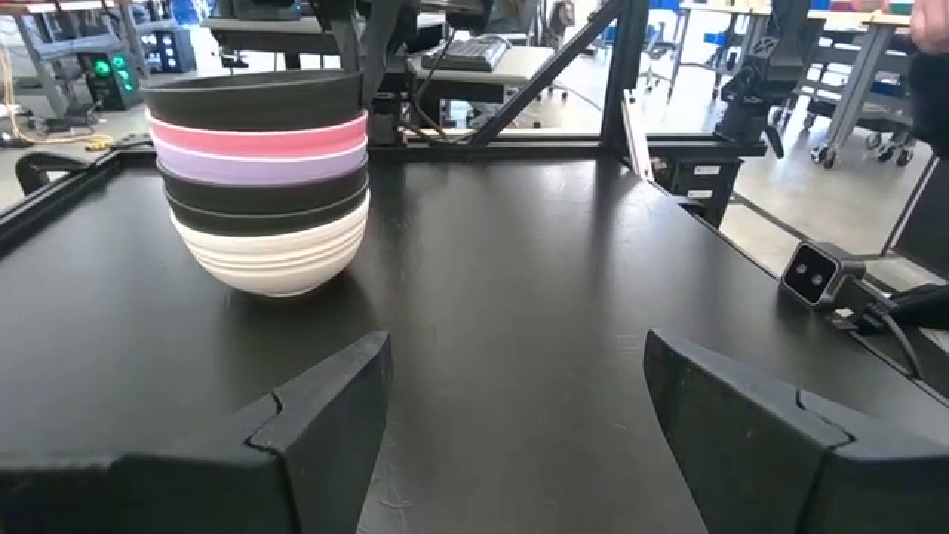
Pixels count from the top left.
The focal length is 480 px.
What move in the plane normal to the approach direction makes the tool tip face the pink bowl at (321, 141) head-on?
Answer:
Left 11.6cm and up 2.8cm.
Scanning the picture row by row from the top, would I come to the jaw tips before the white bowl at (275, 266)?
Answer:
No.
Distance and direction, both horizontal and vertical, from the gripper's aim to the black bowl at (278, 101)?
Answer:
Left 13.5cm and up 5.3cm.
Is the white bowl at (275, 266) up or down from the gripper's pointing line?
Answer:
Down.
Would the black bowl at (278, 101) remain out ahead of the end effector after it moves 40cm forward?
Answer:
No.
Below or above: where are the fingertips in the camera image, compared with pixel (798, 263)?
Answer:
Below.
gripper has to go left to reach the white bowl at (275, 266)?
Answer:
Yes.
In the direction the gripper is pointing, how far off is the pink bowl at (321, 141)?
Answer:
23.3cm.
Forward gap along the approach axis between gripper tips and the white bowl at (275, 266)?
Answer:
22.2cm.
